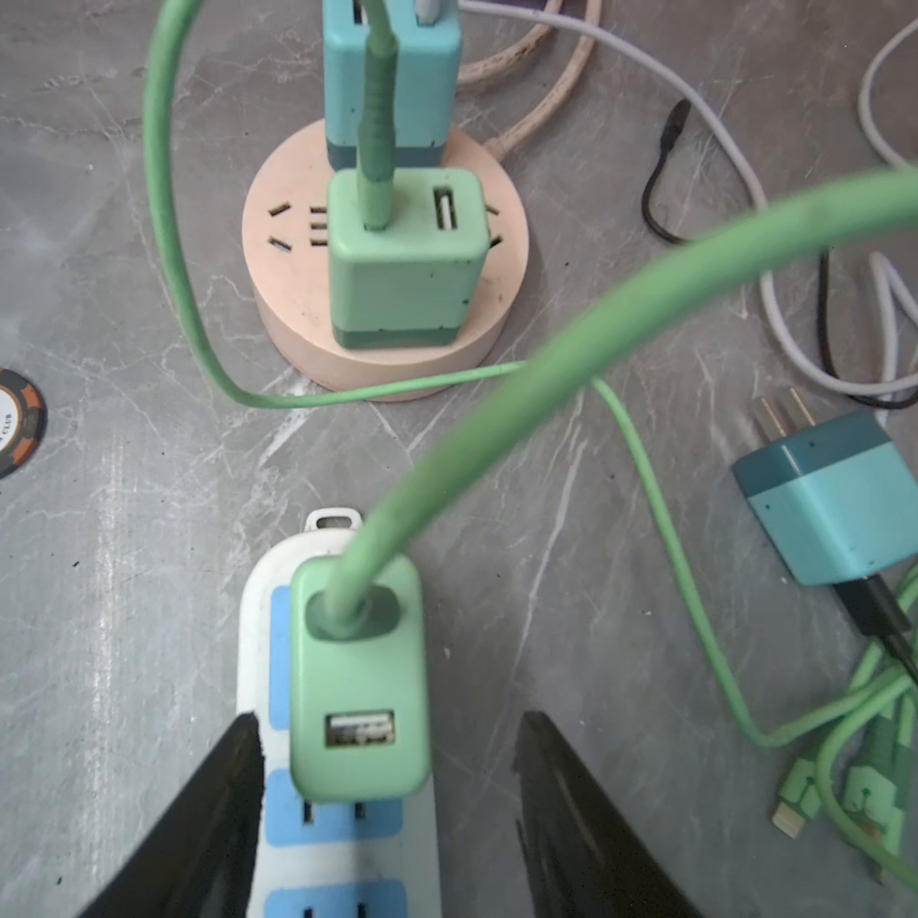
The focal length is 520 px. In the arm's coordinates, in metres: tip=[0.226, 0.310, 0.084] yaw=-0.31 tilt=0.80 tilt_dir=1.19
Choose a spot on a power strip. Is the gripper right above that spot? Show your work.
Power strip: pixel (348, 858)
Where the gripper would land: (383, 737)
Error right in the picture: about -0.006 m
Error up in the picture: about -0.031 m
Picture right, in the arm's axes = (cos(yaw), sin(yaw)) = (cos(-0.31), sin(-0.31)) = (0.952, -0.305)
Picture up, in the arm's axes = (-sin(yaw), cos(yaw)) = (0.305, 0.952)
Move = error right * picture right + error up * picture up = -0.006 * (0.952, -0.305) + (-0.031) * (0.305, 0.952) = (-0.015, -0.028) m
Goal = tip + move = (0.226, 0.310) + (-0.015, -0.028) = (0.211, 0.282) m
Distance to move = sqrt((-0.015)^2 + (-0.028)^2) = 0.032 m
Lined up (within 0.02 m)? 0.032 >= 0.02, so no
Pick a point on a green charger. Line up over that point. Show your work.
Green charger: pixel (358, 664)
Where the gripper would land: (383, 737)
Error right in the picture: about -0.005 m
Error up in the picture: about 0.012 m
Picture right, in the arm's axes = (cos(yaw), sin(yaw)) = (cos(-0.31), sin(-0.31)) = (0.952, -0.305)
Picture up, in the arm's axes = (-sin(yaw), cos(yaw)) = (0.305, 0.952)
Move = error right * picture right + error up * picture up = -0.005 * (0.952, -0.305) + 0.012 * (0.305, 0.952) = (-0.001, 0.013) m
Goal = tip + move = (0.226, 0.310) + (-0.001, 0.013) = (0.225, 0.323) m
Distance to move = sqrt((-0.001)^2 + 0.013^2) = 0.013 m
Lined up before the move (within 0.02 m)? 0.013 < 0.02, so yes
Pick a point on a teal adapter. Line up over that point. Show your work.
Teal adapter: pixel (832, 492)
Where the gripper would land: (383, 737)
Error right in the picture: about 0.146 m
Error up in the picture: about 0.055 m
Picture right, in the arm's axes = (cos(yaw), sin(yaw)) = (cos(-0.31), sin(-0.31)) = (0.952, -0.305)
Picture up, in the arm's axes = (-sin(yaw), cos(yaw)) = (0.305, 0.952)
Move = error right * picture right + error up * picture up = 0.146 * (0.952, -0.305) + 0.055 * (0.305, 0.952) = (0.156, 0.008) m
Goal = tip + move = (0.226, 0.310) + (0.156, 0.008) = (0.382, 0.318) m
Distance to move = sqrt(0.156^2 + 0.008^2) = 0.156 m
Lined up before the move (within 0.02 m)? 0.156 >= 0.02, so no
